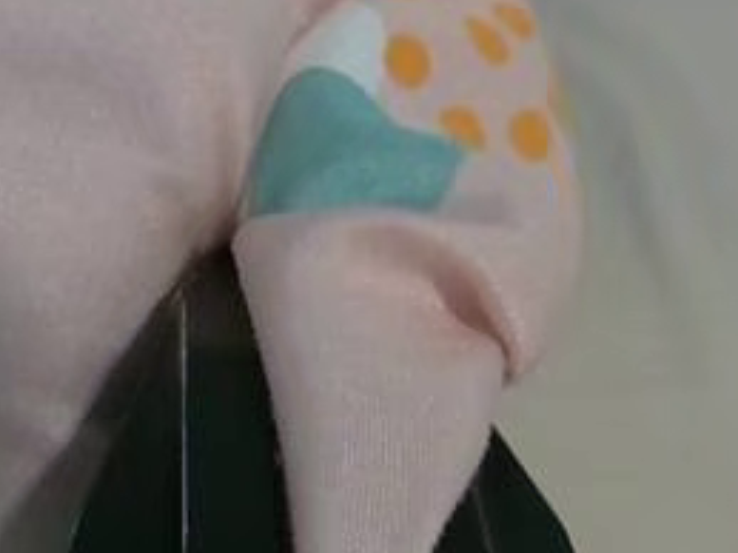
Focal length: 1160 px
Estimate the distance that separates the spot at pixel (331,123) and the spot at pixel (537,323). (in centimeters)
2.4
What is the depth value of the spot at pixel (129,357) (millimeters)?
91
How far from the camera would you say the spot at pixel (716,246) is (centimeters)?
55.4
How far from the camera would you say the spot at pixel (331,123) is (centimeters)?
10.2
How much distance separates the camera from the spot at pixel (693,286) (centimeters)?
53.4
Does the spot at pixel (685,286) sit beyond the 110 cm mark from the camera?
no
